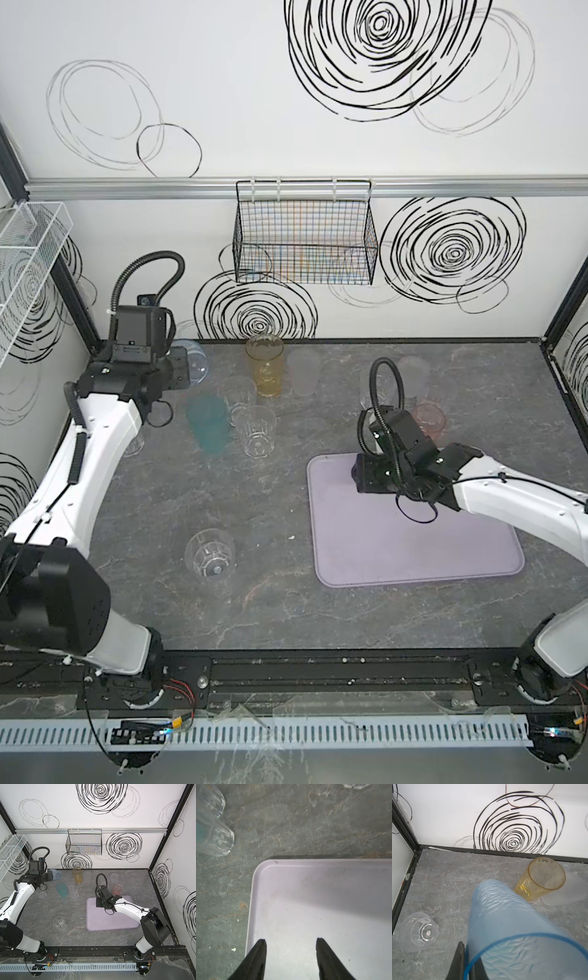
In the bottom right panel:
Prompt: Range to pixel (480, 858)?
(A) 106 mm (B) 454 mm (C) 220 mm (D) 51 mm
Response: B

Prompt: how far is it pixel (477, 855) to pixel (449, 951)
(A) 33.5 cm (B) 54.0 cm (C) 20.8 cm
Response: A

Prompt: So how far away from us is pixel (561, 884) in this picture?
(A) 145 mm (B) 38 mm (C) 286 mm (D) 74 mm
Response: C

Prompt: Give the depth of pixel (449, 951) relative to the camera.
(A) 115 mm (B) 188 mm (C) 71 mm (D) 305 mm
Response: D

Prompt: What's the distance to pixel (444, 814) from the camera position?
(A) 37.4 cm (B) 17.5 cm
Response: A

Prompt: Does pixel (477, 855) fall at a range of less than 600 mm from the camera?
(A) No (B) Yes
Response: B

